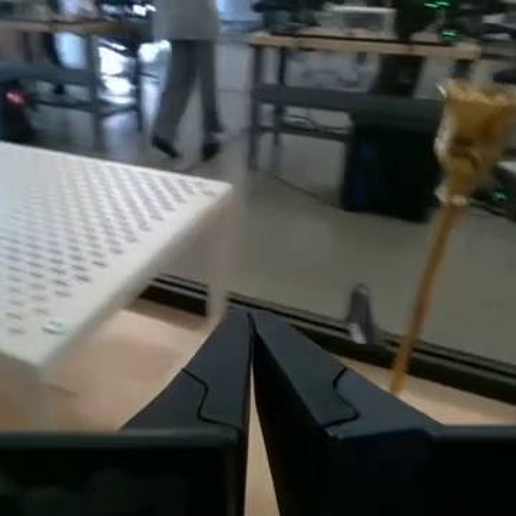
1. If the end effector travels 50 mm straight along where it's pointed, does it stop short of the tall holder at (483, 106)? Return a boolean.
true
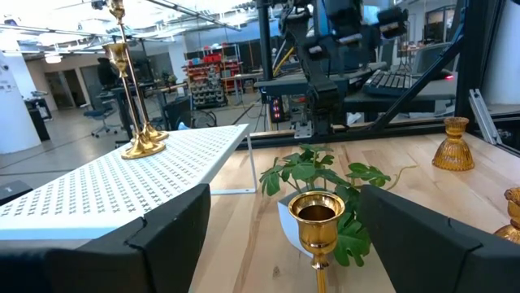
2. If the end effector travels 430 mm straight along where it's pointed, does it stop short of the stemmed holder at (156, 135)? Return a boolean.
false
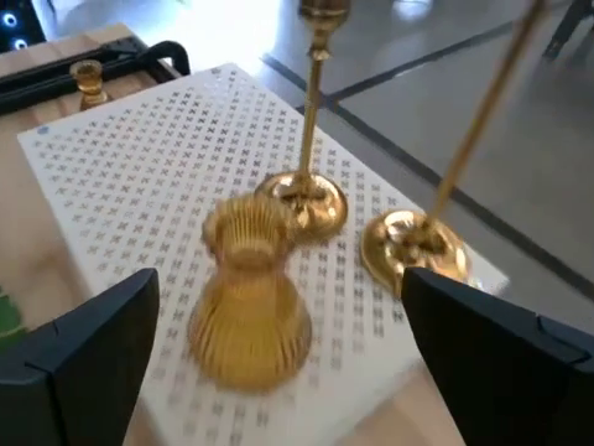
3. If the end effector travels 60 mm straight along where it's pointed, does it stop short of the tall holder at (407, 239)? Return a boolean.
true
